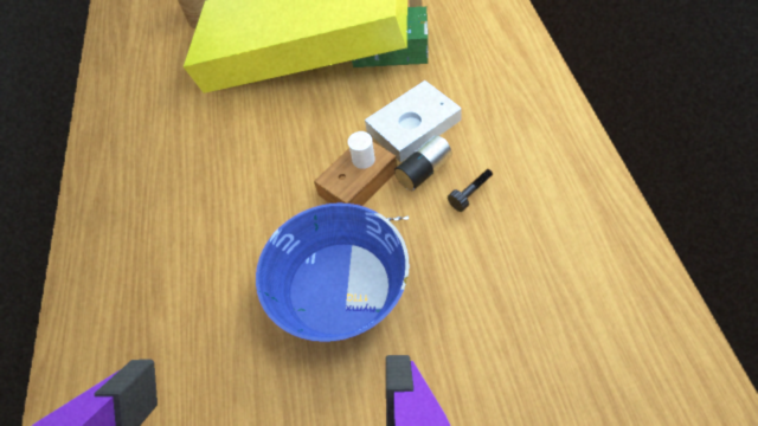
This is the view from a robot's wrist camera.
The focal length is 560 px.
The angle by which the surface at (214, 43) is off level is 12°.
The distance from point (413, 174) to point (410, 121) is 77 mm.
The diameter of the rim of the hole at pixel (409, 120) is 22 mm.
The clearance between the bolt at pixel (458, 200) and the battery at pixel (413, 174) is 27 mm.
